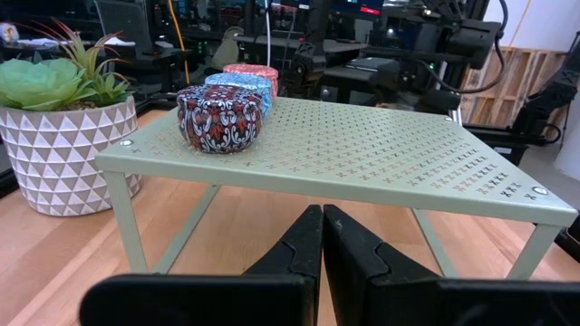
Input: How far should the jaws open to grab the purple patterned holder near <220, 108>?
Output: 54 mm.
